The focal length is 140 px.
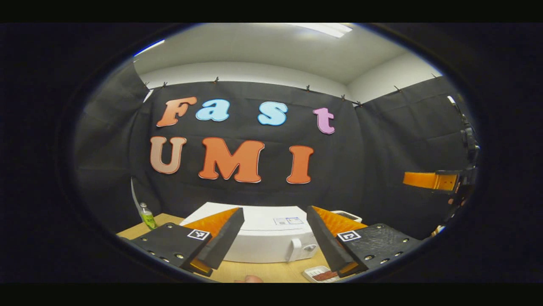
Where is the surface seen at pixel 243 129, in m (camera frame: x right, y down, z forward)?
(-0.172, -0.177, 0.812)

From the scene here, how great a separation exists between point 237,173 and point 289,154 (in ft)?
1.113

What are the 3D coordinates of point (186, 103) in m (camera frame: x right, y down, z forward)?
(-0.630, -0.431, 0.787)

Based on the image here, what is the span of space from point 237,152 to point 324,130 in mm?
625

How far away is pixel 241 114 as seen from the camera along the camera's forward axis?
83.7 centimetres

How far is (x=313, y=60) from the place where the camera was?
1.126 m

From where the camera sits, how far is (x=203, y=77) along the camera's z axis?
3.398 ft

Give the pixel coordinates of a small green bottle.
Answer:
[147, 216]

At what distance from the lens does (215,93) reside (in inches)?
33.53

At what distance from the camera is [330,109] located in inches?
37.31

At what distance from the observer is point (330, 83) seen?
4.345ft

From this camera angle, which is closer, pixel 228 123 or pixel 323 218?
pixel 323 218

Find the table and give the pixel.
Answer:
(263, 272)

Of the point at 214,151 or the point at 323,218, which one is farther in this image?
the point at 214,151

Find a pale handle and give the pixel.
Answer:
[297,250]

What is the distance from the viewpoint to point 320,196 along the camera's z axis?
84.0 cm

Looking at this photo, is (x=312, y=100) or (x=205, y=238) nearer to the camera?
(x=205, y=238)

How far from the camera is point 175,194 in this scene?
69.1 centimetres

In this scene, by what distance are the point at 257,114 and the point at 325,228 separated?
33.75 inches

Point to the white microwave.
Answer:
[271,238]

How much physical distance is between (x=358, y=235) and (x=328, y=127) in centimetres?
98.3
